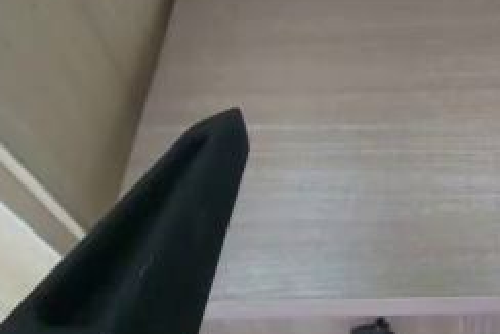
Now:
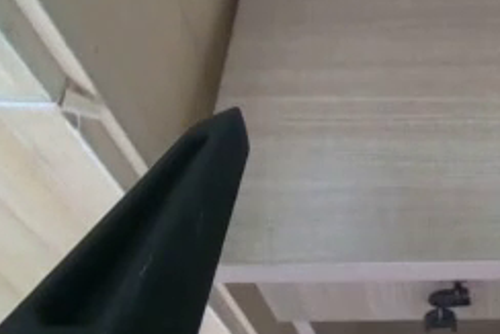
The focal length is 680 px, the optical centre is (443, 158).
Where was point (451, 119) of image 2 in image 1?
[377, 148]
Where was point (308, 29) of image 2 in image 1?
[236, 54]
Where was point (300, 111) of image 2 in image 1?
hidden
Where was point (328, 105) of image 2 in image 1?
[251, 134]
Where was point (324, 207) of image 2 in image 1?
[239, 242]
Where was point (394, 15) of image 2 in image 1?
[325, 38]
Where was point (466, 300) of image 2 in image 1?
out of view
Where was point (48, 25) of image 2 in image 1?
out of view
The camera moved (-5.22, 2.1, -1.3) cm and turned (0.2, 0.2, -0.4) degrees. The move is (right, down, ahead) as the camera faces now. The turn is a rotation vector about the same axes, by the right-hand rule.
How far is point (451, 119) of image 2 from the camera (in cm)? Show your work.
Same point in image 1: (377, 148)
Lens distortion: small
With the camera's turn undone = (377, 148) rotated by (-0.2, -0.2, 0.4) degrees = (375, 150)
Shift in x = 375 - 451 = -76 px
Pixels from centre = 375 - 443 = -68 px
Depth = (focal length · move right - pixels from centre · move ahead) / shift = (680 · (-5.22) - (-68) · (-1.3)) / (-76) = (-3549.6 - 88.4) / (-76) = -3638 / (-76) = 47.9 cm
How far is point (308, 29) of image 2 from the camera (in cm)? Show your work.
Same point in image 1: (236, 54)
Lens distortion: small
With the camera's turn undone = (236, 54) rotated by (-0.2, -0.2, 0.4) degrees = (234, 55)
Shift in x = 234 - 308 = -74 px
Pixels from centre = 234 - 443 = -209 px
Depth = (focal length · move right - pixels from centre · move ahead) / shift = (680 · (-5.22) - (-209) · (-1.3)) / (-74) = (-3549.6 - 271.7) / (-74) = -3821.3 / (-74) = 51.6 cm
